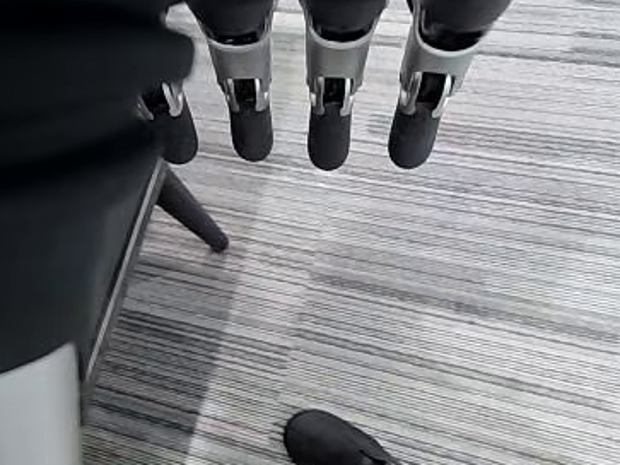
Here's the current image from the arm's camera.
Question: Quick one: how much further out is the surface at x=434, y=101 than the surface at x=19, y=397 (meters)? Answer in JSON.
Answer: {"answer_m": 0.078}

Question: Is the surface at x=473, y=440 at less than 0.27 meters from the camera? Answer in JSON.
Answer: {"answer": false}

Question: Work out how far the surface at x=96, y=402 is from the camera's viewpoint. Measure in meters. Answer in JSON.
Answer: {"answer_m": 0.610}

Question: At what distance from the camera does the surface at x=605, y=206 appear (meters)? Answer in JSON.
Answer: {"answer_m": 0.607}

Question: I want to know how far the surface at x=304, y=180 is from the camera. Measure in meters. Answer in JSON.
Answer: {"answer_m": 0.677}

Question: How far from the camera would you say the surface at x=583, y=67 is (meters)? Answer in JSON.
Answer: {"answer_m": 0.669}

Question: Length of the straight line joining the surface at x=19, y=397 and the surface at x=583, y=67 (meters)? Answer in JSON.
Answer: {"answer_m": 0.731}

